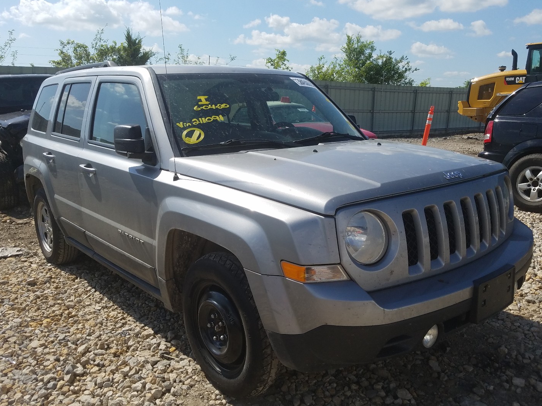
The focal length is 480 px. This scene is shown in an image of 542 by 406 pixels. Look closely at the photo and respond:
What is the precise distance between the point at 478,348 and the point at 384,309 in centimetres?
154

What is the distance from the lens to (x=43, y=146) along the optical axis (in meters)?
4.65

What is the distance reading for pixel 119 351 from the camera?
340 cm

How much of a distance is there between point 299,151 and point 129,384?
181cm

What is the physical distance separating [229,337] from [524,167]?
5903 millimetres

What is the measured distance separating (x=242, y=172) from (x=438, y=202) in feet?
3.37

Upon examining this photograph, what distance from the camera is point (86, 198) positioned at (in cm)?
390

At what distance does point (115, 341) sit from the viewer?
3.54 metres

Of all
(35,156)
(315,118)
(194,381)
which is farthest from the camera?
(35,156)

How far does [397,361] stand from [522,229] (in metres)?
1.18

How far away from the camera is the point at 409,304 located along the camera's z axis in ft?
6.98

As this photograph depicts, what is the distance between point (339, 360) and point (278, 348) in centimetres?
30

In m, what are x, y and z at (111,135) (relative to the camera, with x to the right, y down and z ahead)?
(-1.20, -0.51, 3.63)

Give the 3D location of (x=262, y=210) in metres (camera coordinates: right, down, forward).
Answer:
(-0.04, 0.03, 2.27)

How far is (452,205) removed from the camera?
246 cm

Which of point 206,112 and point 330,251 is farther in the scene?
point 206,112

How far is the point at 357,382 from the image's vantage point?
9.54 ft

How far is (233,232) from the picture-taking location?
236 centimetres

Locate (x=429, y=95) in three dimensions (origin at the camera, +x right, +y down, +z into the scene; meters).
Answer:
(8.22, -5.56, 24.73)

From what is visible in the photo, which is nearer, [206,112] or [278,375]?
[278,375]

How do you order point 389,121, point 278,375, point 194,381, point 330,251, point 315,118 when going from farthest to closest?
1. point 389,121
2. point 315,118
3. point 194,381
4. point 278,375
5. point 330,251

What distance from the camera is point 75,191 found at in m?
4.08
